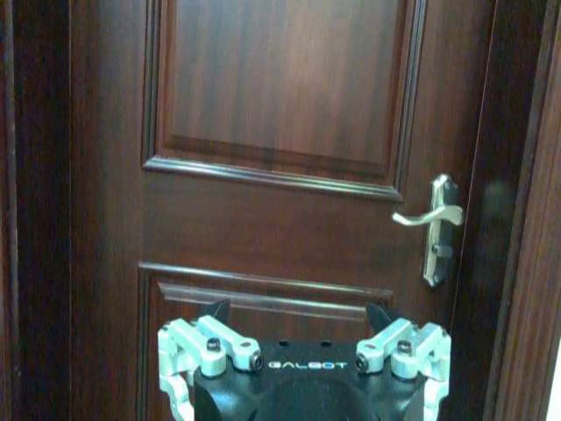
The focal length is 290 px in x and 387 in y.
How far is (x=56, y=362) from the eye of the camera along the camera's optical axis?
17.96 inches

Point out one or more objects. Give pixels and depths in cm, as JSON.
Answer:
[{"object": "dark door", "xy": [280, 175], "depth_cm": 46.8}]

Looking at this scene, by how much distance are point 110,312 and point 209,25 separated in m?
0.387

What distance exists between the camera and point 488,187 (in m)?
0.435

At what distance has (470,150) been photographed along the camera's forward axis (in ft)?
1.539

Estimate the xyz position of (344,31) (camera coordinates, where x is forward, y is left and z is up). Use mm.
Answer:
(448, -97, 216)

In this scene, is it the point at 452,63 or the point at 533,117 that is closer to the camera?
the point at 533,117

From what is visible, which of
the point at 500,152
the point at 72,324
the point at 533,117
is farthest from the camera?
the point at 72,324

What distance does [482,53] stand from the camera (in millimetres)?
457

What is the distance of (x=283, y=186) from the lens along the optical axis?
0.469 metres

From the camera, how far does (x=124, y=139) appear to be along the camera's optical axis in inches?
17.89

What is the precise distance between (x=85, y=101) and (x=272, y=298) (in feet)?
1.237

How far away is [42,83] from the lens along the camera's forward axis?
39.3 cm

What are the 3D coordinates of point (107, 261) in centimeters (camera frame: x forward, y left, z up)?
(47.3, 28.9, -5.8)

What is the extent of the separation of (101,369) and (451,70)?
69.5cm

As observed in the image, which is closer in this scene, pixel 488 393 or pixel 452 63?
pixel 488 393

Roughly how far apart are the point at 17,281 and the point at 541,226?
69.2cm

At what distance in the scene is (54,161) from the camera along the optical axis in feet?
1.383
